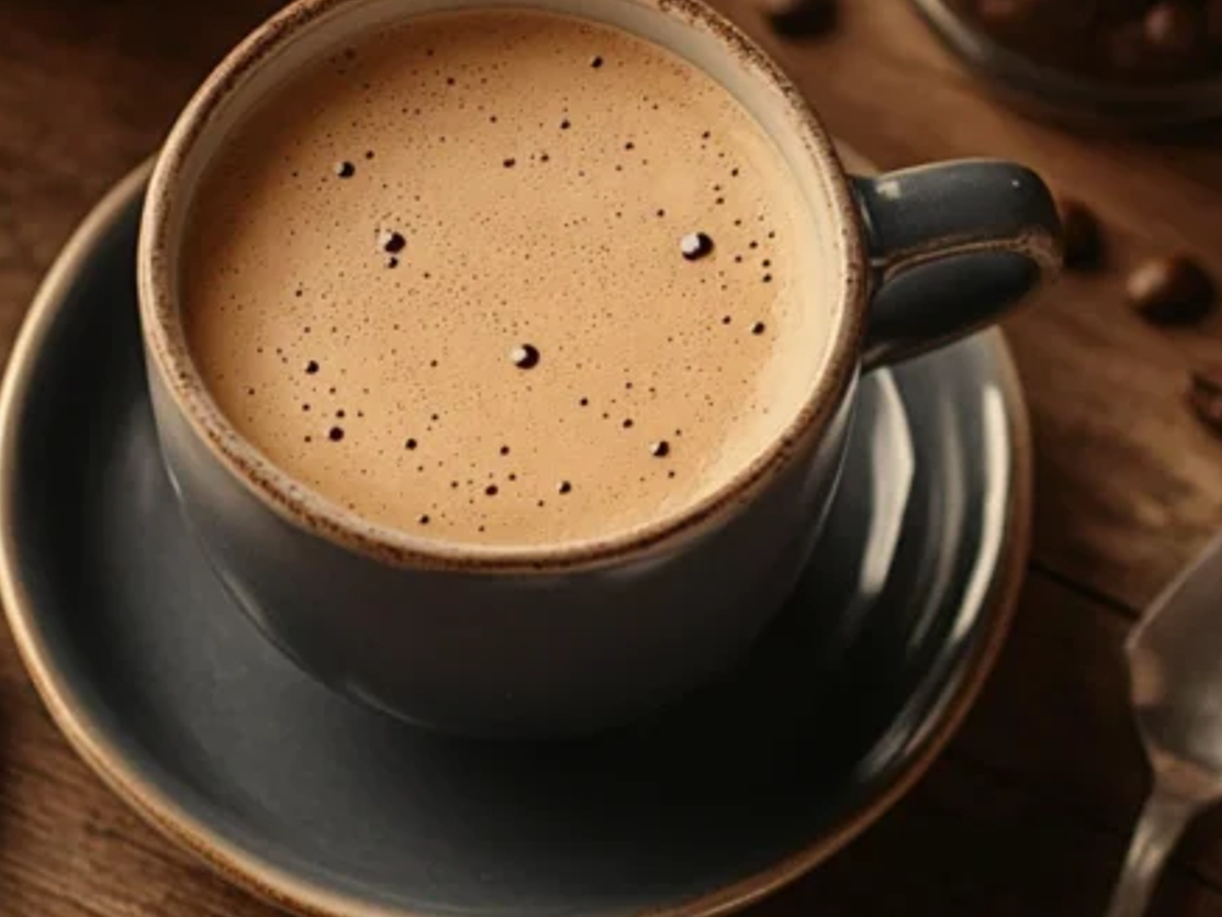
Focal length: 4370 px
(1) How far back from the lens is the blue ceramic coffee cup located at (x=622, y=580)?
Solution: 56.0 centimetres.
